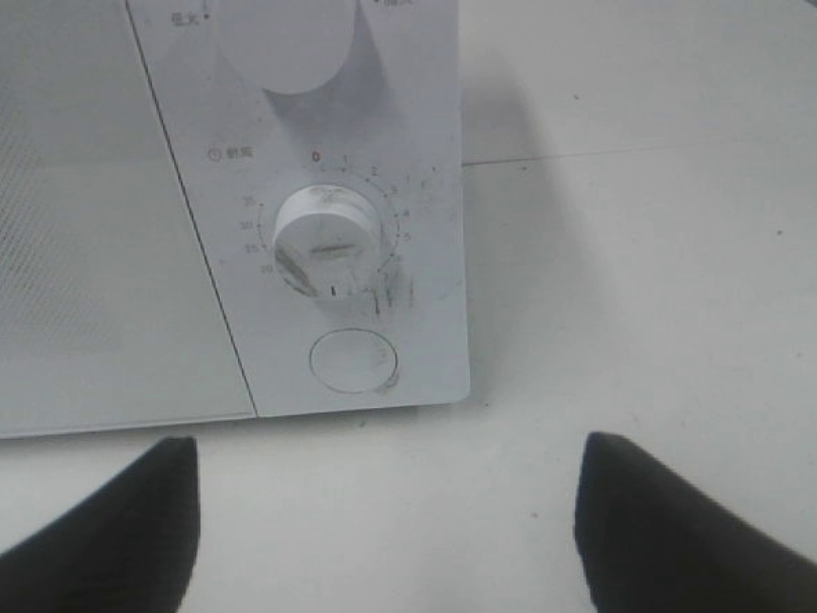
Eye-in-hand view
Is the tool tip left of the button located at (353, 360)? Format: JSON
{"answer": false}
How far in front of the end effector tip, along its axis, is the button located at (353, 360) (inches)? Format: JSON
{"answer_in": 6.0}
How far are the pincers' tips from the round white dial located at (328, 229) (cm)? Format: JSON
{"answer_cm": 11.8}
